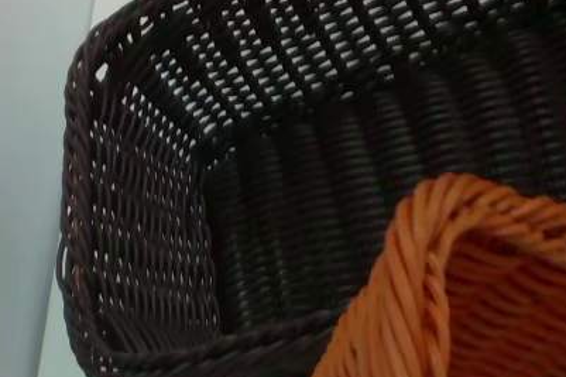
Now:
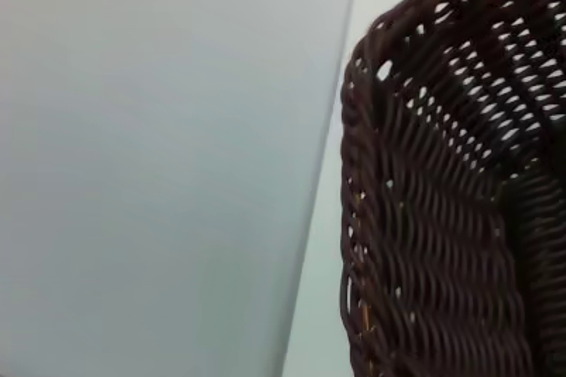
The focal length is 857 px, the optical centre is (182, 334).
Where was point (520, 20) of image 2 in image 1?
[206, 34]
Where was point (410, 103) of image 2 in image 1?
[123, 100]
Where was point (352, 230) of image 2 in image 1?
[70, 208]
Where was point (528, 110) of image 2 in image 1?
[222, 108]
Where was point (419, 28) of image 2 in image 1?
[128, 37]
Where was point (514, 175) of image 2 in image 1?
[215, 162]
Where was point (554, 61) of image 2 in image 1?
[236, 69]
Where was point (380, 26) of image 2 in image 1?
[97, 33]
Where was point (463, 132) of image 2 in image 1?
[171, 124]
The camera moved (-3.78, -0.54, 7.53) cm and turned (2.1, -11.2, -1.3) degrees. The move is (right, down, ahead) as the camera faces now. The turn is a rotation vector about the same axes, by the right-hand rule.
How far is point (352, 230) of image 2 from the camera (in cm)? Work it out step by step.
Same point in image 1: (70, 208)
Lens distortion: small
With the camera's turn undone = (70, 208) rotated by (-2.1, 11.2, 1.3) degrees = (241, 240)
Shift in x = 241 − 352 = -111 px
Pixels from centre = 241 − 182 = 59 px
Depth = (focal length × move right − pixels from centre × move ahead) / shift = (857 × (-3.78) − 59 × 7.53) / (-111) = (-3239.46 − 444.27) / (-111) = -3683.73 / (-111) = 33.2 cm
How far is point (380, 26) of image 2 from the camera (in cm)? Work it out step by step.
Same point in image 1: (97, 33)
Lens distortion: small
With the camera's turn undone = (97, 33) rotated by (-2.1, 11.2, 1.3) degrees = (272, 68)
Shift in x = 272 − 380 = -108 px
Pixels from centre = 272 − 182 = 90 px
Depth = (focal length × move right − pixels from centre × move ahead) / shift = (857 × (-3.78) − 90 × 7.53) / (-108) = (-3239.46 − 677.7) / (-108) = -3917.16 / (-108) = 36.3 cm
